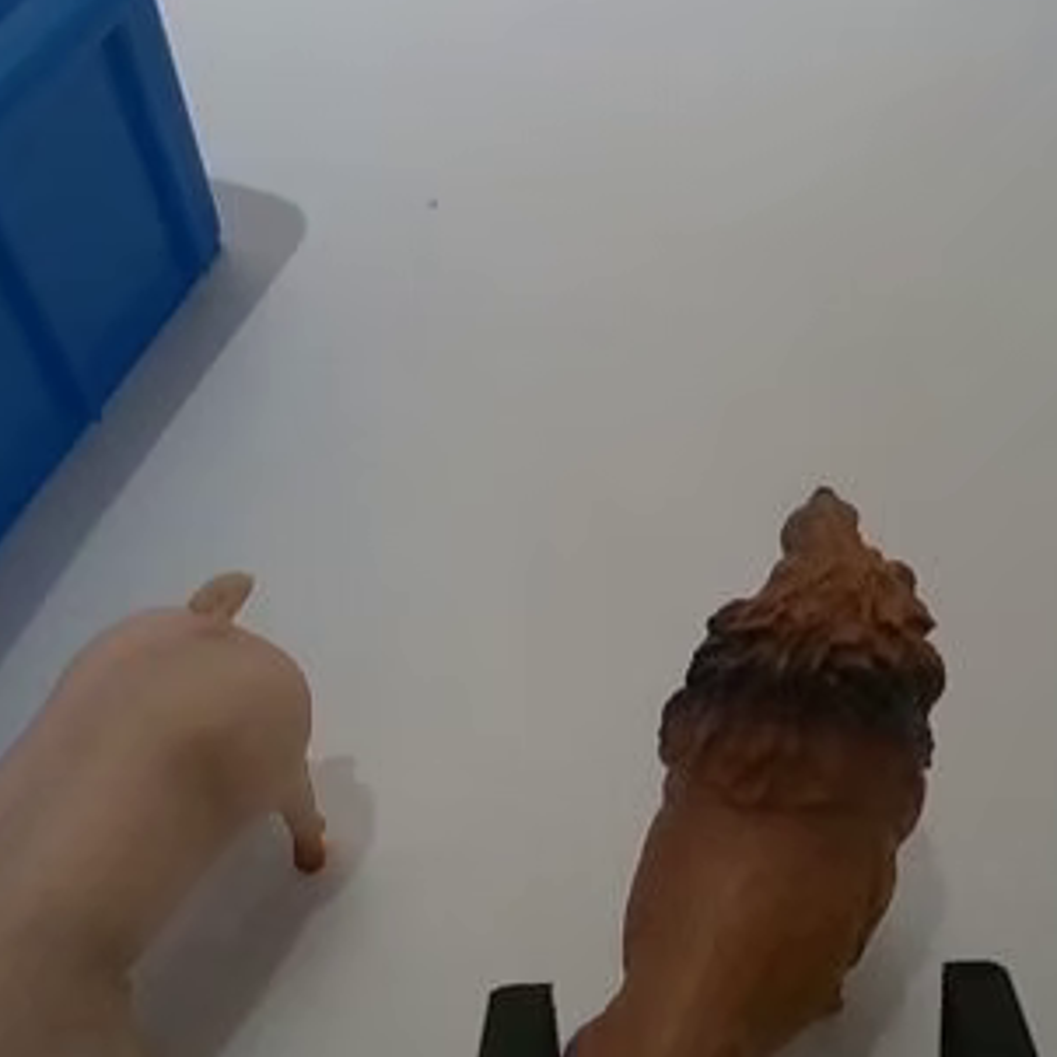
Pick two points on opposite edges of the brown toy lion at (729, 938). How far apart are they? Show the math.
Physical size: about 2.7 cm
Edges: (629, 909), (848, 972)
Size in the image = sqrt((848 - 629)^2 + (972 - 909)^2) = 228 px
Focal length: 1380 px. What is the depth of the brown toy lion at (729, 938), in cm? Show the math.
Depth = focal length * physical size / size in the image = 1380 * 2.7 / 228 = 16.3 cm
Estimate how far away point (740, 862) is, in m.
0.160
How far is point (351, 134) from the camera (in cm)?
32.6
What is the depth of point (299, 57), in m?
0.345
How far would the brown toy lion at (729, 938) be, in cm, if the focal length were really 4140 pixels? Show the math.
Depth = focal length * physical size / size in the image = 4140 * 2.7 / 228 = 49.0 cm
